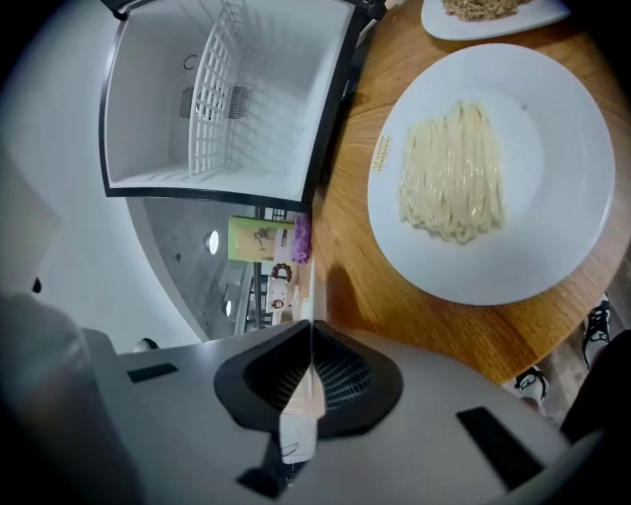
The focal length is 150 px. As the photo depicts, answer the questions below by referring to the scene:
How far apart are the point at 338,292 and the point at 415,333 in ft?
0.39

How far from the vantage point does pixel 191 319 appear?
2.09m

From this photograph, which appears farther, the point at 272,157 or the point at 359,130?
the point at 272,157

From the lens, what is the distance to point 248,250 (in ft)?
1.73

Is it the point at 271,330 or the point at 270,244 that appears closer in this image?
the point at 271,330

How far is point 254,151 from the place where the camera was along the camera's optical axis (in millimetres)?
353

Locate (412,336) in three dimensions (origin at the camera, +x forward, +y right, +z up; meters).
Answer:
(0.084, 0.065, -0.056)

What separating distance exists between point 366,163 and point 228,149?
1.288ft

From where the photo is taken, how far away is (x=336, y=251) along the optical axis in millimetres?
215

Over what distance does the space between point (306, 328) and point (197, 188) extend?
10.78 inches

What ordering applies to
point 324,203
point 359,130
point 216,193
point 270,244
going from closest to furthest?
point 359,130
point 216,193
point 324,203
point 270,244

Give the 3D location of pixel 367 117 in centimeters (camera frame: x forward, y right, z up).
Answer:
(14.9, 6.7, 17.2)

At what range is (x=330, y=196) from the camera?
0.842 feet

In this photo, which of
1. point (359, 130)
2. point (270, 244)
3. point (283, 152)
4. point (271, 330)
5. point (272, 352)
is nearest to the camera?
point (272, 352)

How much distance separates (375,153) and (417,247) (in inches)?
3.79

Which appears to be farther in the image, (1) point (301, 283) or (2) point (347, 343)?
(1) point (301, 283)

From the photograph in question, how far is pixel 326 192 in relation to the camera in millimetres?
276

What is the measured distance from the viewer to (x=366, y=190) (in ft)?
0.50

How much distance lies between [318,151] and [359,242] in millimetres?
167

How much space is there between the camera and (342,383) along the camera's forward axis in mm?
72

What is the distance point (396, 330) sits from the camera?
3.88 inches

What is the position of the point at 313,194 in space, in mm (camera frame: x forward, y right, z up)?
(259, -3, 103)

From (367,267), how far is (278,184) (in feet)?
0.81
